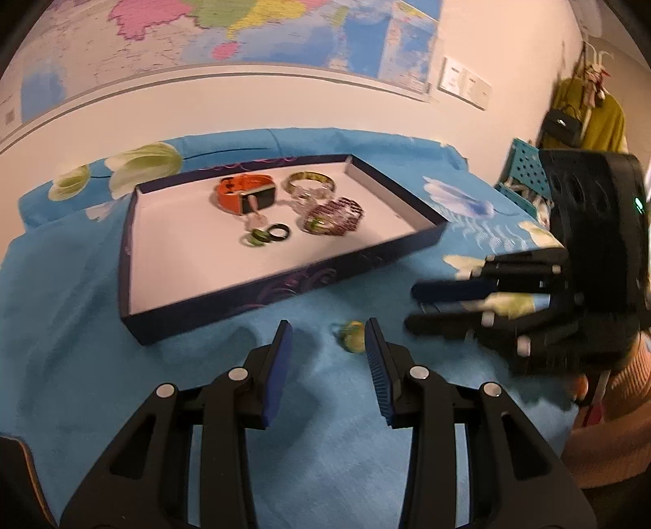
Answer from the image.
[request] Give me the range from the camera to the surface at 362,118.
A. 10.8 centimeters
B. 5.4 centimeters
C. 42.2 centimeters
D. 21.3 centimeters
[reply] C. 42.2 centimeters
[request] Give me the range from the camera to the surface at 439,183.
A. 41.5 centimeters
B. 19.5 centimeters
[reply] A. 41.5 centimeters
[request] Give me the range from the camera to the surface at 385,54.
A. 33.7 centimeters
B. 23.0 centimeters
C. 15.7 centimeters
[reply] A. 33.7 centimeters
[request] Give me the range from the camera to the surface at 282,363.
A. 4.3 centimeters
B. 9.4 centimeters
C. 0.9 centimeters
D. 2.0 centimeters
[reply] B. 9.4 centimeters
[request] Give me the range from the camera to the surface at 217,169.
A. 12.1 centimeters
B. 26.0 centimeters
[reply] B. 26.0 centimeters
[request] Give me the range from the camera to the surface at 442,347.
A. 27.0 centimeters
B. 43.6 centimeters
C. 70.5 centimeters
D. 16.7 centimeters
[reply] D. 16.7 centimeters
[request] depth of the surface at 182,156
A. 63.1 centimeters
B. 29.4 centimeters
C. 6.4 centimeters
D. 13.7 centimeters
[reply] B. 29.4 centimeters
